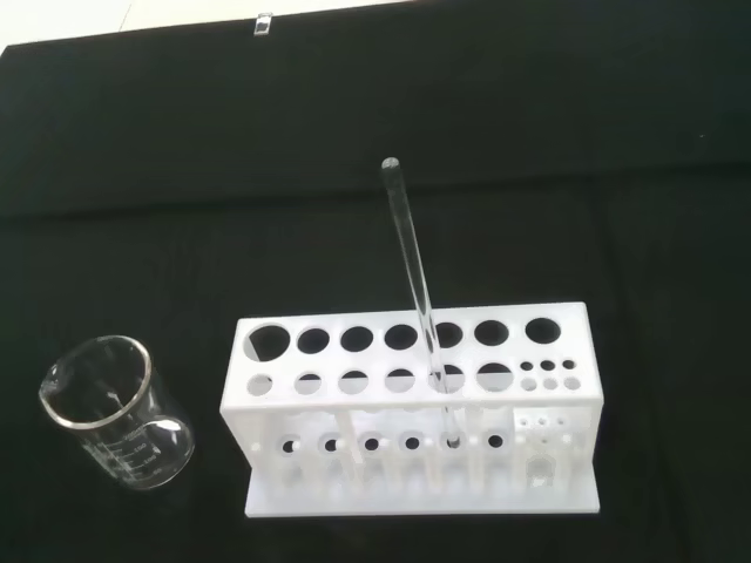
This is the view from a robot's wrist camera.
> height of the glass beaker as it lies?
It's 9.7 cm tall.
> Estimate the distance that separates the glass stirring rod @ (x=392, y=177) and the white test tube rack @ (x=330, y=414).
Approximately 24.4 cm.
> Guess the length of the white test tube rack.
22.5 cm.
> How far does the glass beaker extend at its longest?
I'd guess 11.3 cm.
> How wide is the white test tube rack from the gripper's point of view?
That'd be about 13.2 cm.
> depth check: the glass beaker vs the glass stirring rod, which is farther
The glass beaker, by depth.
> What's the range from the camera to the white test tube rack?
Roughly 51.9 cm from the viewpoint.
